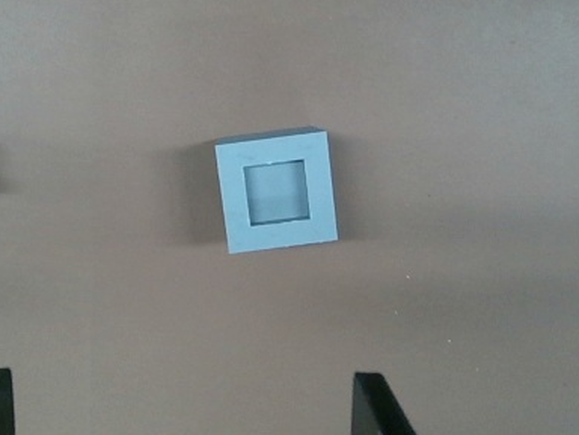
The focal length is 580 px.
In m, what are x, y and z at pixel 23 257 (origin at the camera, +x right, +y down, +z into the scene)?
(-0.255, 0.039, 0.537)

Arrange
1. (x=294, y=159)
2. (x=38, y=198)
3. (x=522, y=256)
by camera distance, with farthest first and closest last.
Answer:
(x=522, y=256) → (x=38, y=198) → (x=294, y=159)

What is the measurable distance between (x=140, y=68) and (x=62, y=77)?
7.3 centimetres

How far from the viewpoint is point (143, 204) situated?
0.540 meters

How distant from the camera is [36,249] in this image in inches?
21.16

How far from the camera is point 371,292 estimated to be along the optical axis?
22.78 inches

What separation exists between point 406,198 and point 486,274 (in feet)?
0.358

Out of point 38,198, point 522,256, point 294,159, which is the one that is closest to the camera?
point 294,159

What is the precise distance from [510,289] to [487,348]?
0.062 meters

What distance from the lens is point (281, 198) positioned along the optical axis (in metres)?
0.476

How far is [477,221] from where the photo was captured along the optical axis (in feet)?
1.887

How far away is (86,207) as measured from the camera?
1.754 feet

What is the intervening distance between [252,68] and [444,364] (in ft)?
1.128

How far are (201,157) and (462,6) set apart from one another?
0.276 metres

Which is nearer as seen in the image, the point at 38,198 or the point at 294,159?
the point at 294,159

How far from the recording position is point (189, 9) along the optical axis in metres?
0.509

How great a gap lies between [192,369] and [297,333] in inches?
4.31

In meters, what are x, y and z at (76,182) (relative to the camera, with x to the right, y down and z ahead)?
(-0.201, -0.033, 0.529)

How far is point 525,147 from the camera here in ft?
1.858

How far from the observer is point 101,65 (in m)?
0.510

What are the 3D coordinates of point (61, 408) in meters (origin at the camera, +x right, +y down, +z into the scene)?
(-0.227, 0.190, 0.571)

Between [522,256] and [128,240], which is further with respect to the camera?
[522,256]

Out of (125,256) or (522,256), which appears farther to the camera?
(522,256)
